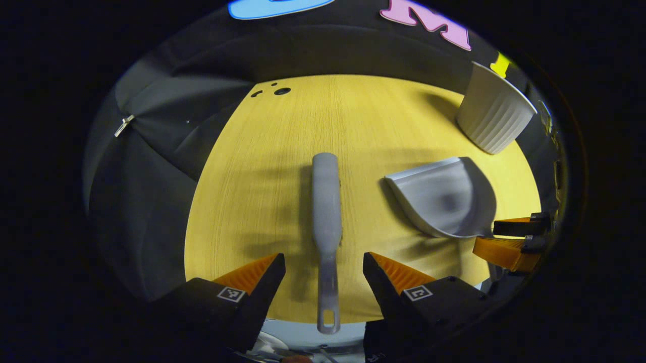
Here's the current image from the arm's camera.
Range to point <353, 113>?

0.361 meters

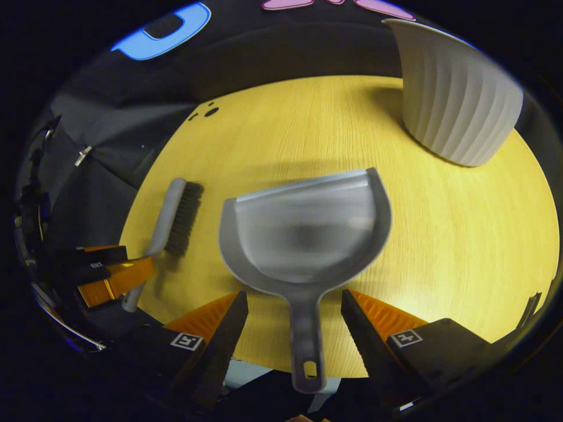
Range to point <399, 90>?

0.298 meters

